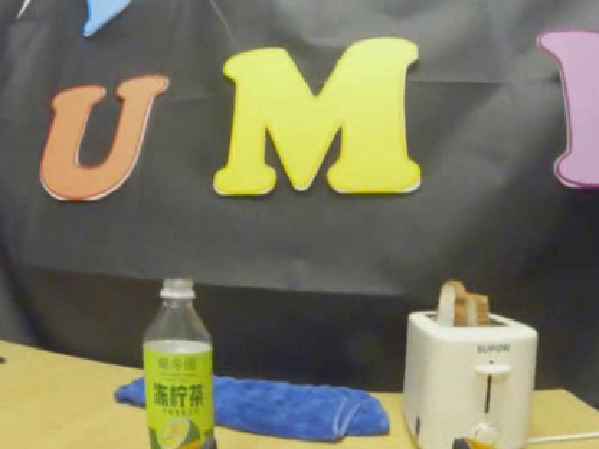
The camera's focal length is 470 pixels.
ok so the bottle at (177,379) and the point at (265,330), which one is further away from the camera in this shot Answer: The point at (265,330)
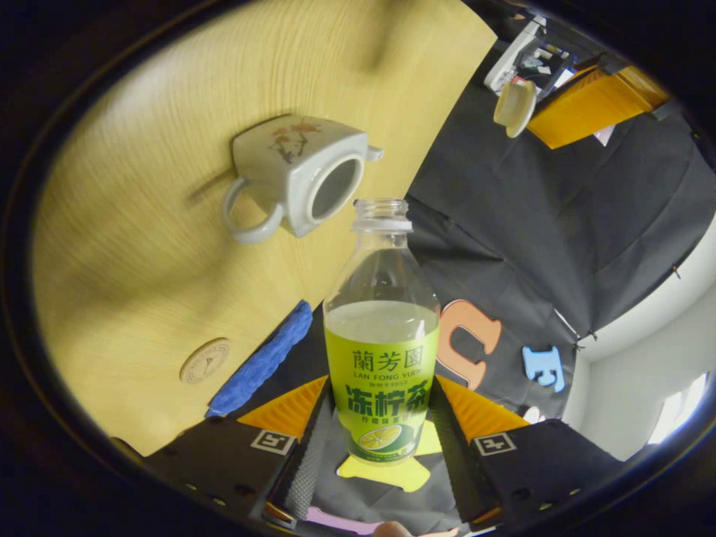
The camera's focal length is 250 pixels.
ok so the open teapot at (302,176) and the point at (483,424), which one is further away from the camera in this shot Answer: The open teapot at (302,176)
